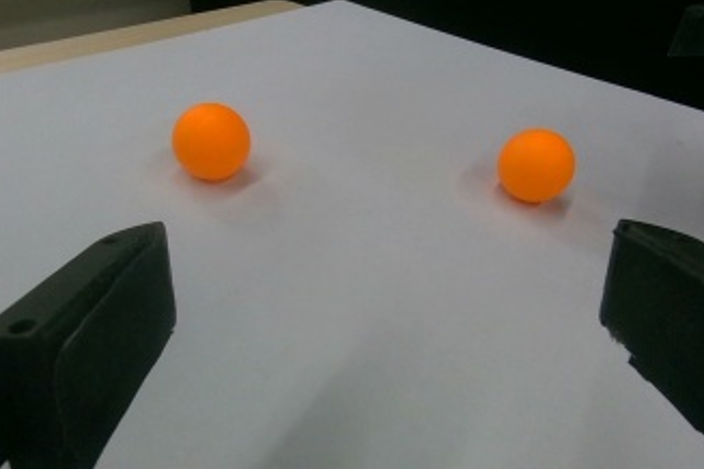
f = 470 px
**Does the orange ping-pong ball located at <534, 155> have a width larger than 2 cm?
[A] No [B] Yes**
[B] Yes

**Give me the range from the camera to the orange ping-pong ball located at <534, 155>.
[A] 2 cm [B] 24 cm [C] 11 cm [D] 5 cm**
[B] 24 cm

